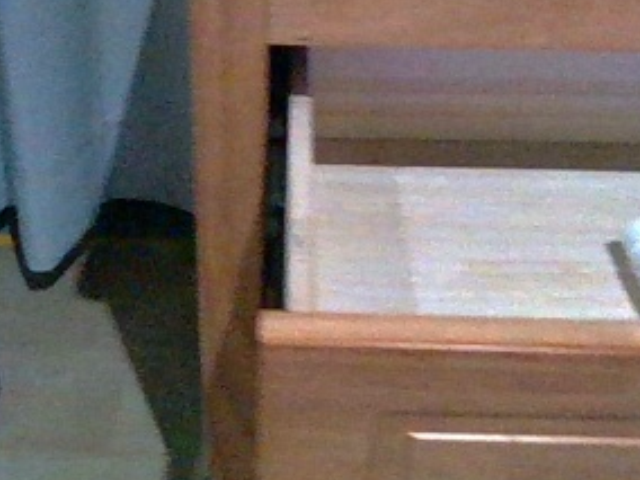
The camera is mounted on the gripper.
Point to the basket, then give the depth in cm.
Not found
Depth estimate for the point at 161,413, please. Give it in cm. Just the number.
77.5
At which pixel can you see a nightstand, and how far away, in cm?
228,145, 41.3 centimetres
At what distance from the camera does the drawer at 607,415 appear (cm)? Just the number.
31.5
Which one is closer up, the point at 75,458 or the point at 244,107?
point at 244,107
